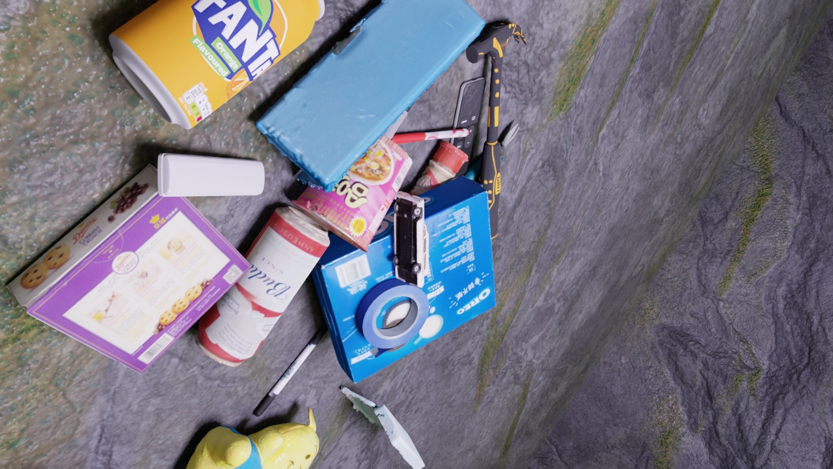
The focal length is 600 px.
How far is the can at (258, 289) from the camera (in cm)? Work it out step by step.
Edges: (307, 215), (210, 358)
Actual size across the view ≈ 18.1 cm
Apparent size = √((307 - 210)² + (358 - 215)²) = 173 px
Distance = focal length × actual size / apparent size = 600 × 18.1 / 173 = 62.8 cm
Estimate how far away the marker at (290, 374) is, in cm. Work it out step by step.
Edges: (325, 328), (254, 416)
Actual size across the view ≈ 15.2 cm
Apparent size = √((325 - 254)² + (416 - 328)²) = 113 px
Distance = focal length × actual size / apparent size = 600 × 15.2 / 113 = 80.7 cm
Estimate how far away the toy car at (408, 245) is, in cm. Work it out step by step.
Edges: (411, 195), (410, 284)
Actual size across the view ≈ 10.2 cm
Apparent size = √((411 - 410)² + (284 - 195)²) = 89 px
Distance = focal length × actual size / apparent size = 600 × 10.2 / 89 = 68.8 cm
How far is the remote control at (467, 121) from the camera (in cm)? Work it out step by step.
Edges: (478, 77), (457, 176)
Actual size across the view ≈ 13.7 cm
Apparent size = √((478 - 457)² + (176 - 77)²) = 101 px
Distance = focal length × actual size / apparent size = 600 × 13.7 / 101 = 81.4 cm
